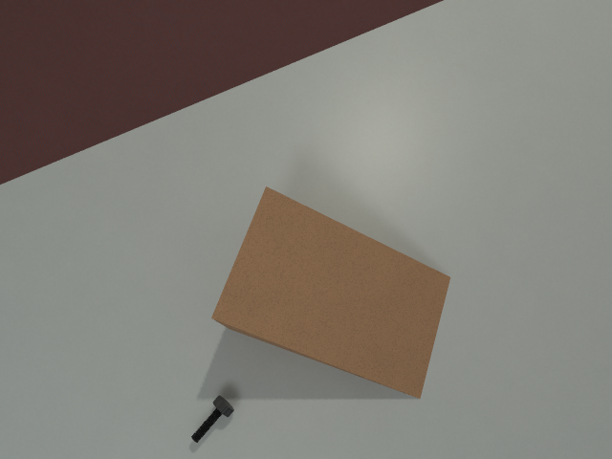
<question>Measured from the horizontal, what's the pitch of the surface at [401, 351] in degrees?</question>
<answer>around 23 degrees</answer>
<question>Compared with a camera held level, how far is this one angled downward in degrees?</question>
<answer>around 71 degrees</answer>
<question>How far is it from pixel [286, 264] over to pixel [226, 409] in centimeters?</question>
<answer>around 13.7 centimeters</answer>
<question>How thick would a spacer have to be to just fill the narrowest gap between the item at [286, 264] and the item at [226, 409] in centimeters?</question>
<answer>around 5.7 centimeters</answer>
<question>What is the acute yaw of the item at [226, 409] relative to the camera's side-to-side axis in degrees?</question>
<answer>around 49 degrees</answer>
